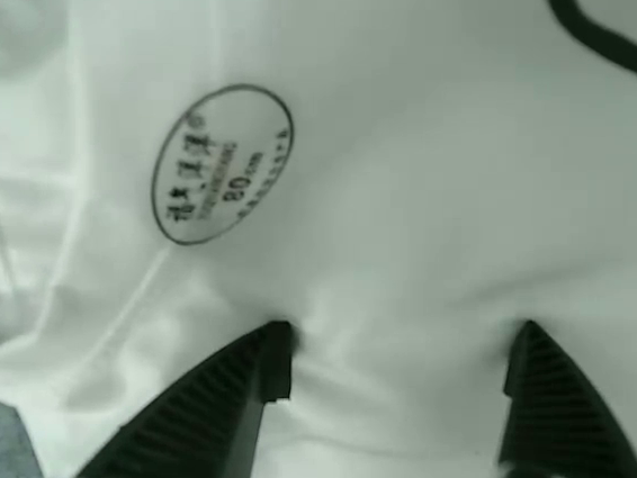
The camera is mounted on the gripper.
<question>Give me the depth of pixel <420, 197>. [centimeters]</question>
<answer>12.5 cm</answer>
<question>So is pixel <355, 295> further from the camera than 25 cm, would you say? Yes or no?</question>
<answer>no</answer>
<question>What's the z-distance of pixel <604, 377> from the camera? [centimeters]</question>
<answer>14.7 cm</answer>
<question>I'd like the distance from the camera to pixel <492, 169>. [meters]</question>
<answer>0.121 m</answer>
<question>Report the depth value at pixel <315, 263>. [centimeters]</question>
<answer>13.6 cm</answer>
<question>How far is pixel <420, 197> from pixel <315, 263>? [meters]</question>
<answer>0.033 m</answer>
